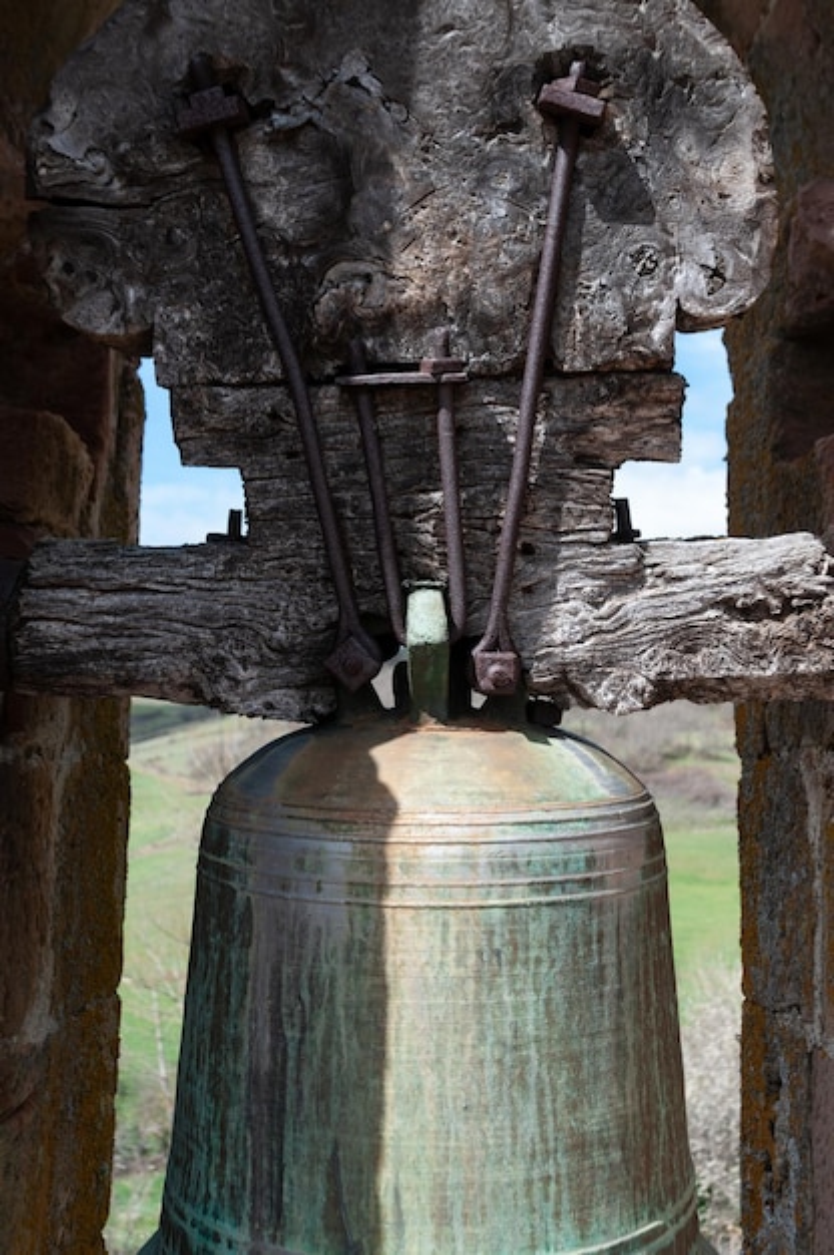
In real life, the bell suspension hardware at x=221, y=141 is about 2.7 feet long.
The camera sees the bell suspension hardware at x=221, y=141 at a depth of 8.1 feet.
